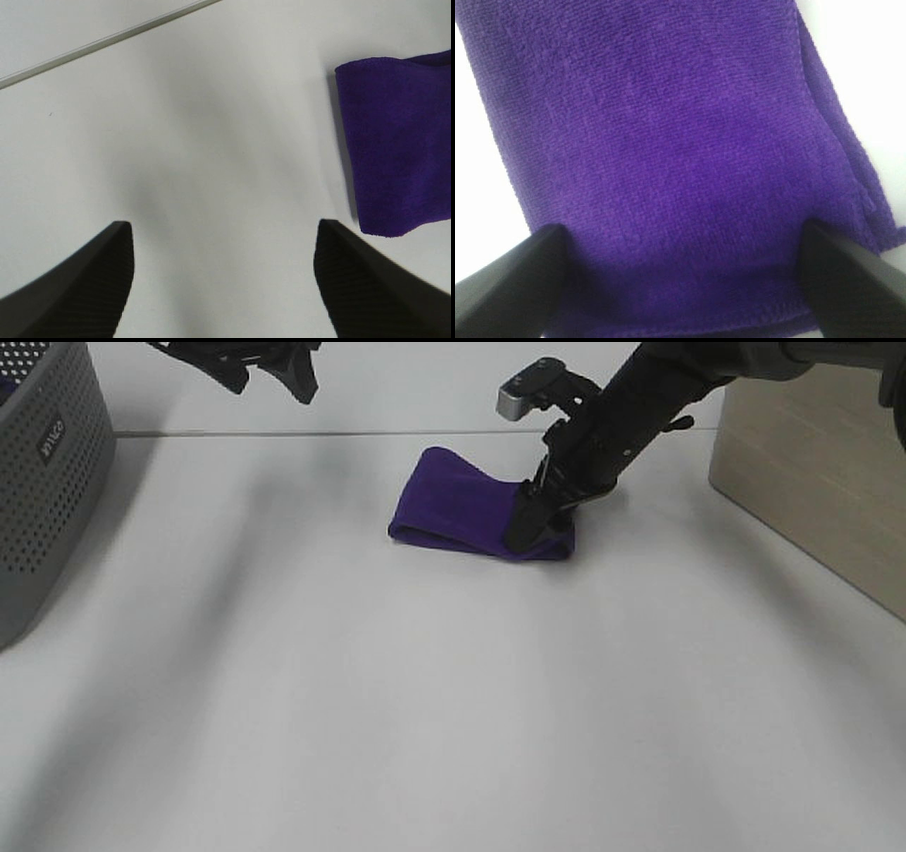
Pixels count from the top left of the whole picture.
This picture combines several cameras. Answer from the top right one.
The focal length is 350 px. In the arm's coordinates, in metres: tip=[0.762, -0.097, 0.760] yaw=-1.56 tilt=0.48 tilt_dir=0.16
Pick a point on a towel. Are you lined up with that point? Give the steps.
Towel: at (667, 155)
Spot straight below the gripper: (681, 248)
Error right in the image ≈ -0.004 m
Error up in the image ≈ 0.030 m
Image right, in the arm's axes = (cos(yaw), sin(yaw)) = (cos(-1.56), sin(-1.56)) = (0.011, -1.000)
Image up, in the arm's axes = (-sin(yaw), cos(yaw)) = (1.000, 0.011)
Move = error right × image right + error up × image up = -0.004 × (0.011, -1.000) + 0.030 × (1.000, 0.011) = (0.030, 0.004) m
Goal = tip + move = (0.762, -0.097) + (0.030, 0.004) = (0.792, -0.093) m
Length of the move = √(0.030² + 0.004²) = 0.030 m
Lined up (within 0.02 m)? 0.030 ≥ 0.02, so no
